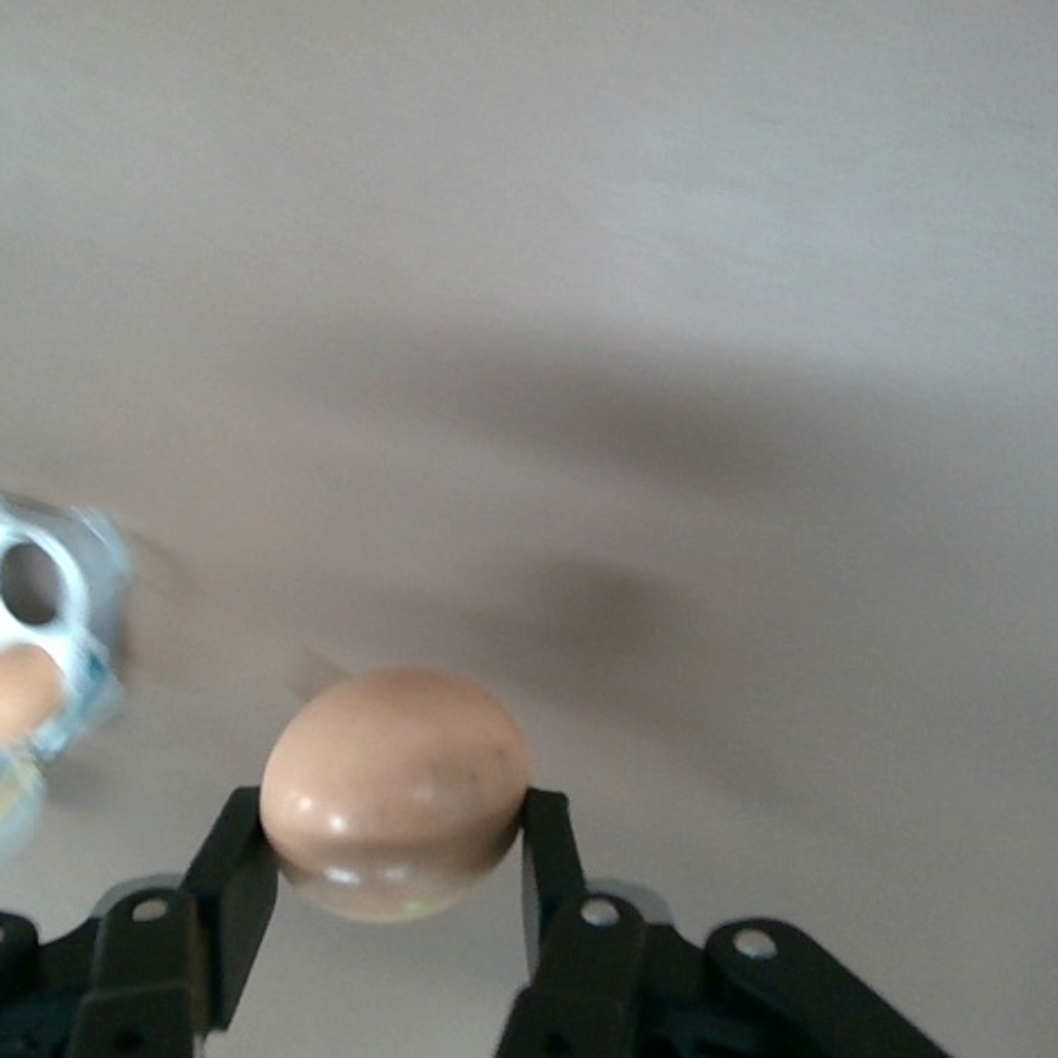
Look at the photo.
<question>Give me the width of the egg at column 395, row 792, please. Answer in a sentence.</question>
<answer>That'd be about 1.7 inches.</answer>
<question>How far off is the egg at column 395, row 792 from whoever took this picture? Answer in a sentence.</question>
<answer>It's roughly 5.2 inches from the lens.</answer>
